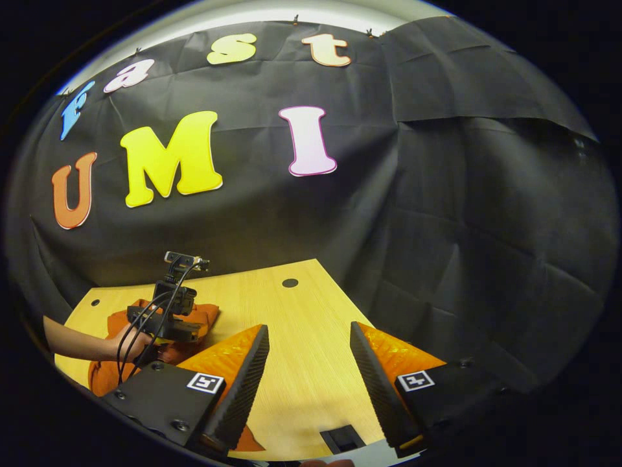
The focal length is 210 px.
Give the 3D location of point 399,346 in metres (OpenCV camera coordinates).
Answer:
(0.054, 0.077, 0.100)

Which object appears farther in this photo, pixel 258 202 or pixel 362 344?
pixel 258 202

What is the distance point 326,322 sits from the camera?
1.591 ft

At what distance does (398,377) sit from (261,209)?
0.68m

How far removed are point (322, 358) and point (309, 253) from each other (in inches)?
20.10

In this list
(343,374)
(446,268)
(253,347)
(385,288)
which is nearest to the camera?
(253,347)

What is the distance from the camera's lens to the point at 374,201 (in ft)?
2.74

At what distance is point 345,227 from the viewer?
845mm

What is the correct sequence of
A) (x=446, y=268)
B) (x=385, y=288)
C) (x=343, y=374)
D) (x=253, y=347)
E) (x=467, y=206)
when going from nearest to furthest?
(x=253, y=347) < (x=343, y=374) < (x=467, y=206) < (x=446, y=268) < (x=385, y=288)

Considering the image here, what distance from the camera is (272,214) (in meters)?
0.71

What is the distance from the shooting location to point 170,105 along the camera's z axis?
1.522ft

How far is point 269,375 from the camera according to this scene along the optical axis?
1.045 feet

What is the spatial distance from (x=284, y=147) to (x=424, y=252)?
2.289ft

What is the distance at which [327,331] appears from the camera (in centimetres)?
45.4

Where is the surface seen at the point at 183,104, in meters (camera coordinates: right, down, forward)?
(-0.443, -0.517, 0.482)

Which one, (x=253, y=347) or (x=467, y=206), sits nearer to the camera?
(x=253, y=347)

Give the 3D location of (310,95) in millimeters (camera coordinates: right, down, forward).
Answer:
(0, -596, 630)

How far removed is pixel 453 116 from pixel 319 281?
2.760ft

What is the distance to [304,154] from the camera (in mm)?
683

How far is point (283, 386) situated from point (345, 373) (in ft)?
0.41

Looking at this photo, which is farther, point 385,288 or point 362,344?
point 385,288

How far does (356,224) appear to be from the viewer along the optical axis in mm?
853

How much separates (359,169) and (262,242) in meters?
0.49
